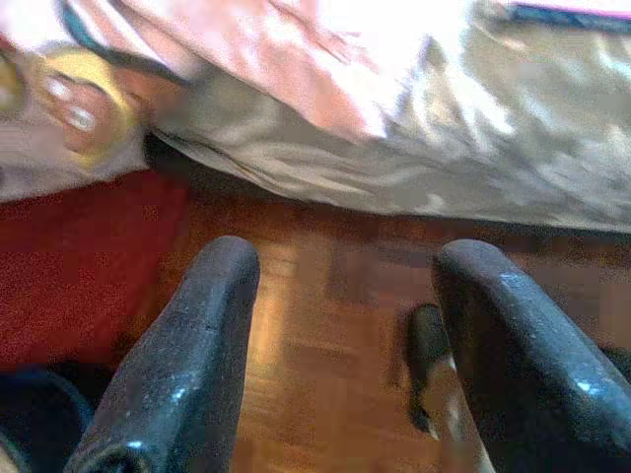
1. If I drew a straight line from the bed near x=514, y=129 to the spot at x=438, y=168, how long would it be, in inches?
roughly 3.3 inches
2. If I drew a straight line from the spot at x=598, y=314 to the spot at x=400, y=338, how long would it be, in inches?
roughly 12.9 inches
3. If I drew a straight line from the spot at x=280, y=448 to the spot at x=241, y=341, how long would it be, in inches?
roughly 25.7 inches
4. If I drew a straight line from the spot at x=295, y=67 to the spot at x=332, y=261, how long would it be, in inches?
roughly 17.0 inches
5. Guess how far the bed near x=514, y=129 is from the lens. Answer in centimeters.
Roughly 30.9 centimeters from the viewpoint.
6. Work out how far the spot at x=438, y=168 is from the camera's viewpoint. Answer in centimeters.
About 38.2 centimeters.
